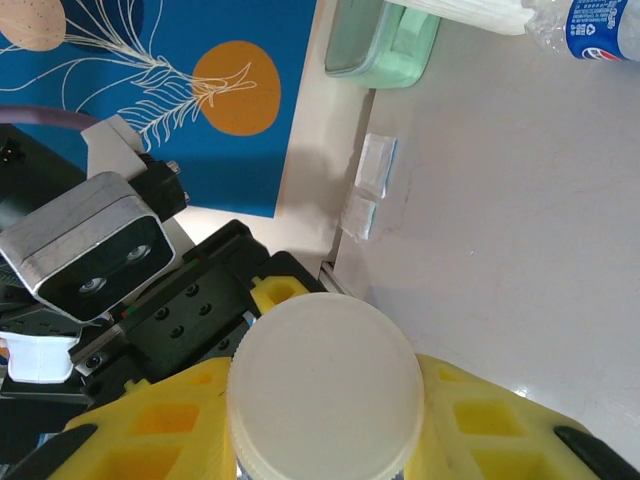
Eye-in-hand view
[INFO] sensor-to-blue-labelled bottle at pixel (590, 25) distance (mm): 272
[INFO] further back: pixel (360, 239) or the white cap at pixel (321, 384): pixel (360, 239)
[INFO] est. distance the white cap at pixel (321, 384) to the blue-labelled bottle at pixel (590, 25) (mm): 326
[INFO] straight-line distance pixel (199, 421) to pixel (117, 74) (mm): 725
[INFO] camera range to pixel (199, 421) (mm): 65
[INFO] depth at pixel (192, 80) (mm): 679
[INFO] closer to viewer pixel (117, 74) vs pixel (274, 227): pixel (117, 74)
[INFO] pixel (84, 343) depth value (mm): 169
